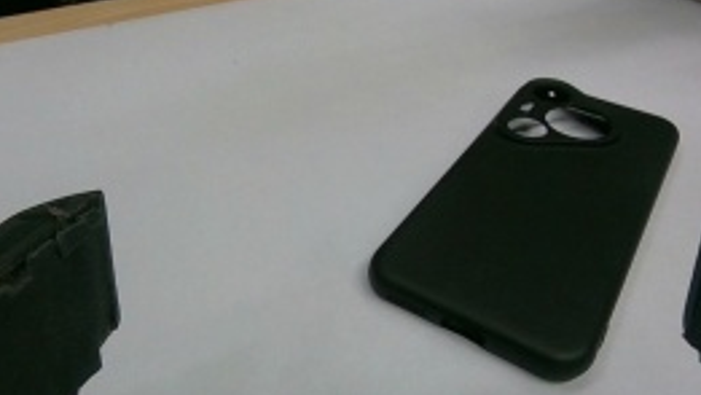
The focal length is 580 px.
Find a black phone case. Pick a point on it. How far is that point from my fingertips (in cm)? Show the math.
Where the fingertips would meet: pixel (399, 230), depth ≈ 11.2 cm
Black phone case: pixel (503, 259), depth ≈ 20.2 cm
Forward = object depth − fingertip depth = 20.2 − 11.2 = 9.0 cm
Right of the fingertips ≈ 4.5 cm
Down from the fingertips ≈ 1.5 cm
Total distance = √(forward² + right² + down²) = √(9.0² + 4.5² + 1.5²) = 10.2 cm
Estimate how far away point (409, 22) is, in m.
0.375
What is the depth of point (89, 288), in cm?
8.1
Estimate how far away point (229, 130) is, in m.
0.276
